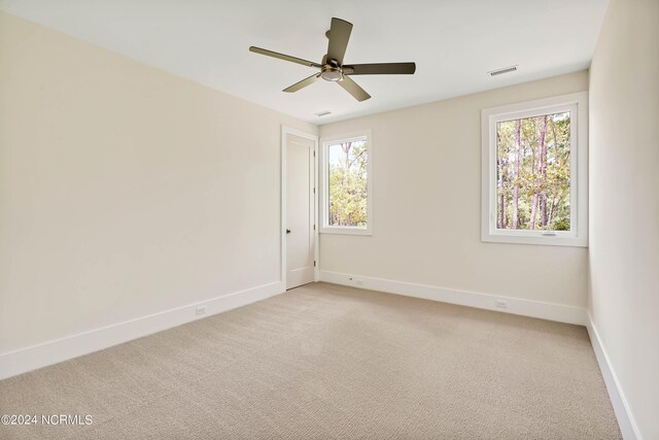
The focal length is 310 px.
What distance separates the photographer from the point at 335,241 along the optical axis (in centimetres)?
523

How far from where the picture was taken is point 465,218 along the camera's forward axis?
13.0 feet

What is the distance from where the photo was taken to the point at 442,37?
259 centimetres

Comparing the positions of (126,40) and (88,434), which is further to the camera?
(126,40)

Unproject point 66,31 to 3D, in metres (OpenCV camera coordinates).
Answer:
(-2.14, -1.53, 2.52)

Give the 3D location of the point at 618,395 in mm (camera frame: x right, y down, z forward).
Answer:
(1722, 1043, 1847)

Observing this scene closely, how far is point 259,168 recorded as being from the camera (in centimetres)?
430

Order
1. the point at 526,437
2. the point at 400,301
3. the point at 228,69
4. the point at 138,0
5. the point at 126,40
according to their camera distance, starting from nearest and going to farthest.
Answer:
1. the point at 526,437
2. the point at 138,0
3. the point at 126,40
4. the point at 228,69
5. the point at 400,301

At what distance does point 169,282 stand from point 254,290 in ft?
3.89

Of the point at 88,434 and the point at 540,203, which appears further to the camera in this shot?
the point at 540,203

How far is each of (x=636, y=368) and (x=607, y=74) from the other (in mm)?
2040

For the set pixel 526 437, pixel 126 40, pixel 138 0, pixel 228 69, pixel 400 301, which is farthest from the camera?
pixel 400 301

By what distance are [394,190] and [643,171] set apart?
3.10 meters

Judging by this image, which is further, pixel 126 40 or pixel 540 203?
pixel 540 203

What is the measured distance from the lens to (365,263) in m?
4.88

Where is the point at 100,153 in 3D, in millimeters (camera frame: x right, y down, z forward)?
(-2042, -597, 2762)

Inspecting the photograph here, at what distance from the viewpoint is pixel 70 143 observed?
2.58 metres

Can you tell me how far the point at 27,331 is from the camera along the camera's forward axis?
2.37 metres

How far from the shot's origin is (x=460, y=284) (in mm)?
4023

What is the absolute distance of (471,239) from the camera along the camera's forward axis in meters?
3.93

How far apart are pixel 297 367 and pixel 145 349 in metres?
1.41

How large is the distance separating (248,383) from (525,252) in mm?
3240

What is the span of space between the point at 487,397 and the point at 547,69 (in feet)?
10.5
